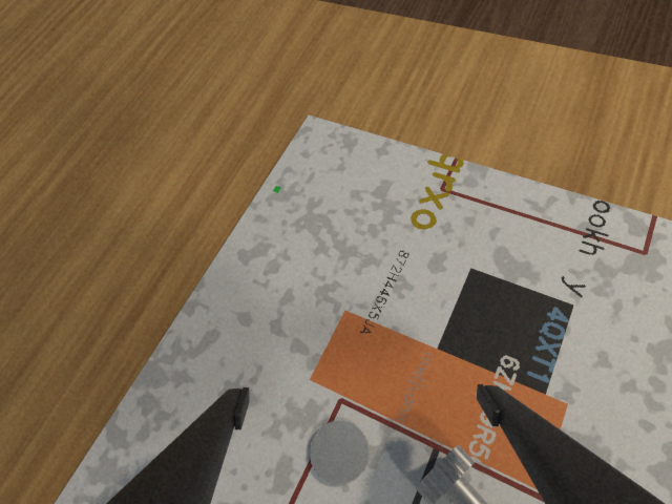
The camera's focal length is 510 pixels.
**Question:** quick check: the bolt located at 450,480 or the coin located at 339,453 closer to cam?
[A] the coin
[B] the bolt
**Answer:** B

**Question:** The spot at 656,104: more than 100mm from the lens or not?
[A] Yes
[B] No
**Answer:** A

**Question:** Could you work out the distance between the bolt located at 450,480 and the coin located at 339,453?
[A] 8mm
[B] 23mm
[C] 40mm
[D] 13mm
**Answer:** C

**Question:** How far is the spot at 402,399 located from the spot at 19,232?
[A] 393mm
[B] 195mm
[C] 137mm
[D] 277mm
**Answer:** B

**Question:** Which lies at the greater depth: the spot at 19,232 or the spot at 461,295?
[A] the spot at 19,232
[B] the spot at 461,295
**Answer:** A

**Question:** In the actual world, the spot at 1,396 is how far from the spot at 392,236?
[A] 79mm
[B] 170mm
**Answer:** B

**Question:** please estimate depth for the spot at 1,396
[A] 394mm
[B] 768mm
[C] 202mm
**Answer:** C

